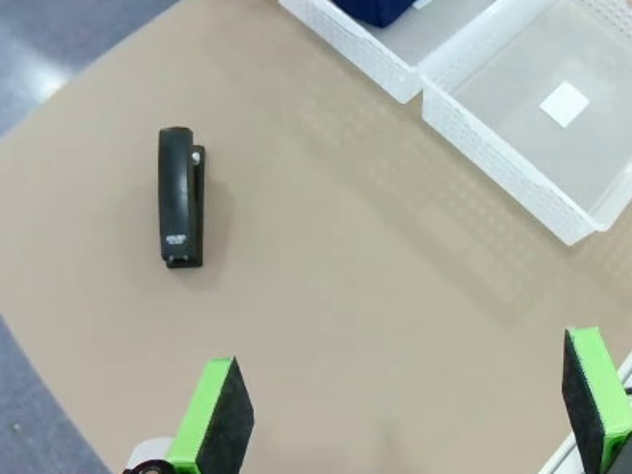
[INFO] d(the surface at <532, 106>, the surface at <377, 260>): 23 centimetres
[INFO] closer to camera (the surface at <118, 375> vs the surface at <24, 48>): the surface at <118, 375>
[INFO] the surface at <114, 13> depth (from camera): 177 centimetres
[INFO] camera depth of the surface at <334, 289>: 50 centimetres
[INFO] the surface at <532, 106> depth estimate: 56 centimetres
